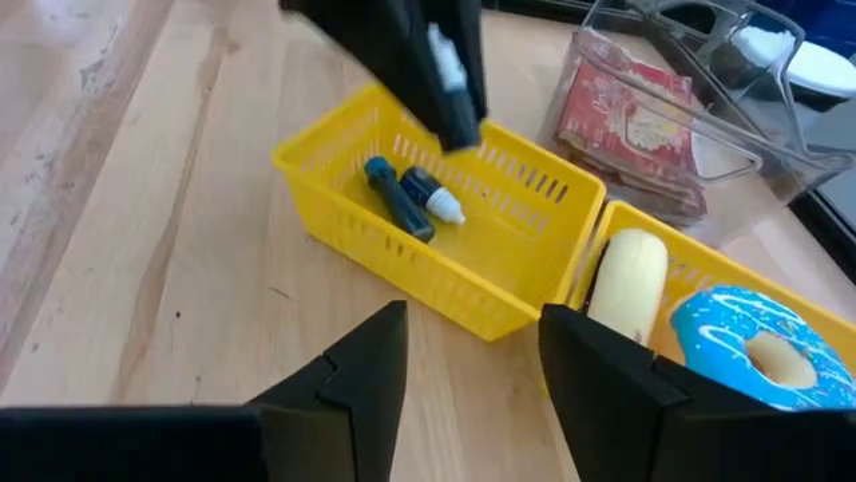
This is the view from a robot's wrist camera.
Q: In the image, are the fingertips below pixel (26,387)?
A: No.
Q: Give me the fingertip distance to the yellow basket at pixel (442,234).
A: About 0.165 metres from the yellow basket at pixel (442,234).
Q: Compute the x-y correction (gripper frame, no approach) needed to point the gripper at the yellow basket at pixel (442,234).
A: In the gripper frame, pointing the fingers straight at the yellow basket at pixel (442,234) calls for a shift of 0.003 metres left and 0.035 metres down.
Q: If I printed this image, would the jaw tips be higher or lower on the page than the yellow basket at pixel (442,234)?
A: In the image, the jaw tips appear lower than the yellow basket at pixel (442,234).
